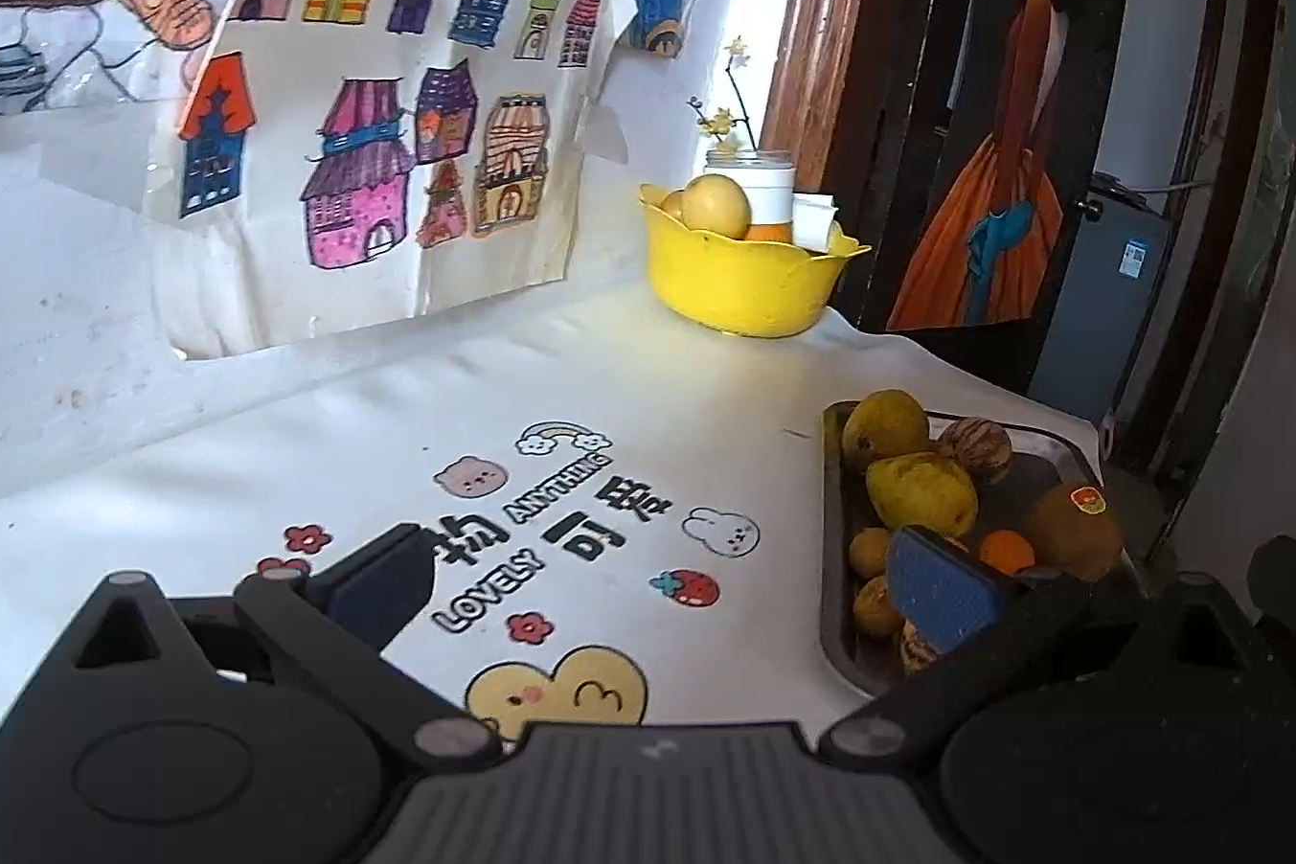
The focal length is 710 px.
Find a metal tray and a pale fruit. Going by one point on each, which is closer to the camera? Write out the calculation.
Metal tray: at (1044, 457), depth ~ 47.6 cm
Pale fruit: at (714, 202), depth ~ 55.0 cm
Compare the depths: 47.6 < 55.0
Closer to the camera: metal tray
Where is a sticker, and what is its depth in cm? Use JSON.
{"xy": [592, 686], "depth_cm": 24.6}
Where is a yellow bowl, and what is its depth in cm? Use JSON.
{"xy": [751, 288], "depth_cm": 58.6}
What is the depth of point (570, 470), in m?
0.383
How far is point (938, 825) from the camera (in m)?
0.043
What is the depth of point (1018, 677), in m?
0.065
